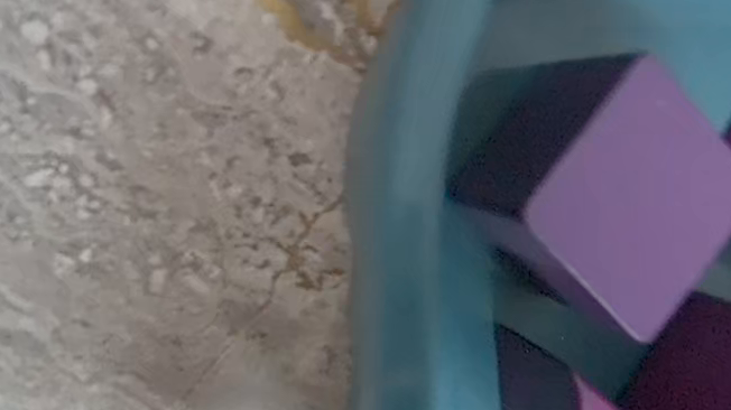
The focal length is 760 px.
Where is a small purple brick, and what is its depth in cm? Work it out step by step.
Location: (604, 184)
Edges: (517, 104), (712, 261)
Span in the image = sqrt((712 - 517)^2 + (261 - 104)^2) = 250 px
True span: about 3.8 cm
Distance = focal length * true span / span in the image = 760 * 3.8 / 250 = 11.6 cm
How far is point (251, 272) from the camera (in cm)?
12.4
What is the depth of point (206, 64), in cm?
11.7
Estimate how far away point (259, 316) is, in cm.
12.6
